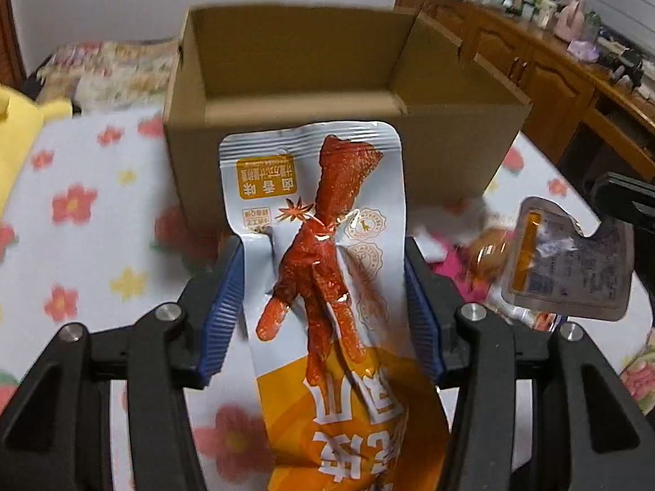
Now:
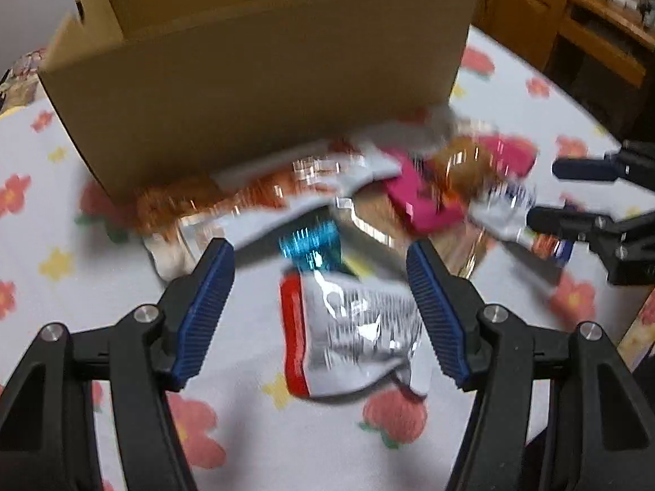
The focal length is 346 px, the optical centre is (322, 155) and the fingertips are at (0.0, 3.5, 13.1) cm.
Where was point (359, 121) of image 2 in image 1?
[415, 203]
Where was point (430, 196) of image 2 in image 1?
[464, 278]
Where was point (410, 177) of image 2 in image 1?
[452, 262]
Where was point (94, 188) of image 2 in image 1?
[170, 219]
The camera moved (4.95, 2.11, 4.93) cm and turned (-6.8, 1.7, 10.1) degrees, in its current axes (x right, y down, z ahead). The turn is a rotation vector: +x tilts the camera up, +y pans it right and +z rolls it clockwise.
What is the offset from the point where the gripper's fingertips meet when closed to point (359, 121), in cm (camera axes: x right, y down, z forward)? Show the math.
In image 1: (415, 203)
Lens distortion: too large to triangulate
Depth ≈ 27.5 cm
Right of the camera = (x - centre x) * depth / focal length = (359 - 322) * 27.5 / 346 = 2.9 cm
Down from the camera = (y - centre y) * depth / focal length = (121 - 155) * 27.5 / 346 = -2.7 cm
From the fingertips = (right, down, depth) - fingertips = (2.9, -2.7, 27.5) - (0.0, 3.5, 13.1) = (2.9, -6.2, 14.4) cm
Between the fingers? no
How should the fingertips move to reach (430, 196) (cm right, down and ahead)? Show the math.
In image 1: (464, 278)
Lens distortion: too large to triangulate
Depth ≈ 19.9 cm
Right of the camera ≈ 6.5 cm
Down from the camera ≈ 2.4 cm
From the fingertips = (right, down, depth) - fingertips = (6.5, 2.4, 19.9) - (0.0, 3.5, 13.1) = (6.5, -1.1, 6.8) cm
Between the fingers? no
